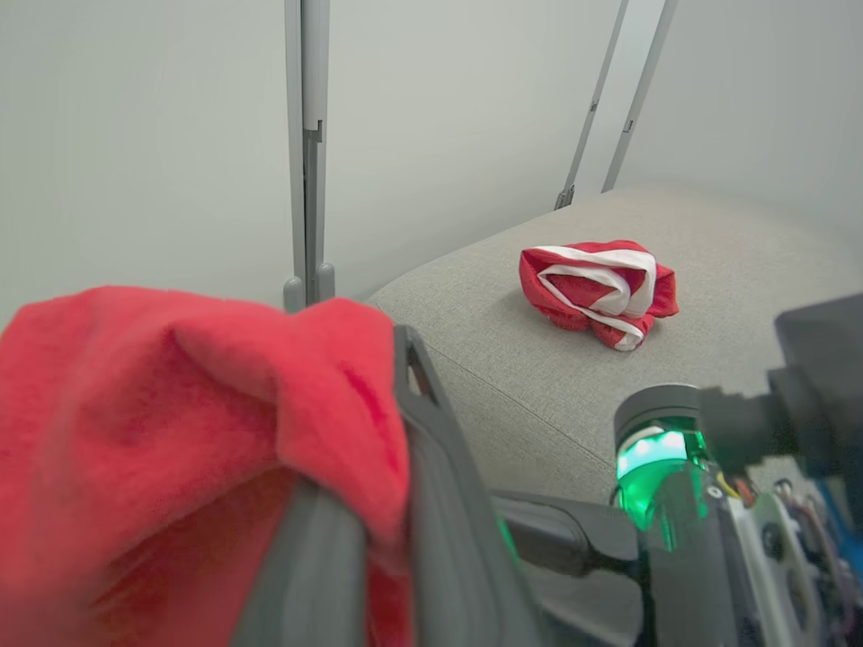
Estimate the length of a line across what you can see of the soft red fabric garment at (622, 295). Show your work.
Actual size ~ 15.5 cm
Opposite edges: (529, 301), (675, 292)
Apparent size = sqrt((675 - 529)**2 + (301 - 292)**2) = 146 px
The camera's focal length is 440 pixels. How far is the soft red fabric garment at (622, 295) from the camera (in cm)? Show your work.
Distance = focal length * actual size / apparent size = 440 * 15.5 / 146 = 46.7 cm
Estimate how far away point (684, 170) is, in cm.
125.9
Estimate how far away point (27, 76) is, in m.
0.406
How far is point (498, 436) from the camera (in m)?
0.437
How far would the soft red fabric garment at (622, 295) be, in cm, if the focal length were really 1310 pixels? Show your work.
Distance = focal length * actual size / apparent size = 1310 * 15.5 / 146 = 139.1 cm
